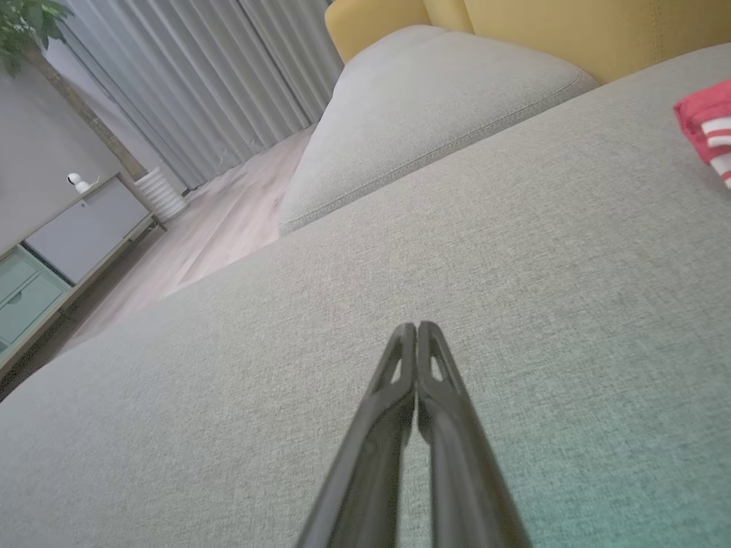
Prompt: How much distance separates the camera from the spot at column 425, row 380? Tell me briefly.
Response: Along the camera's viewing axis, the spot at column 425, row 380 is 7.8 centimetres out.

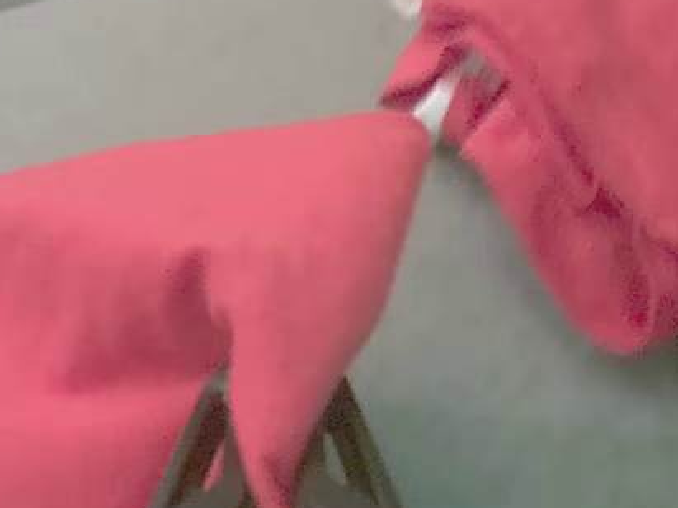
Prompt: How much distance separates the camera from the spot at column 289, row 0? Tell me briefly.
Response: Along the camera's viewing axis, the spot at column 289, row 0 is 35.4 centimetres out.

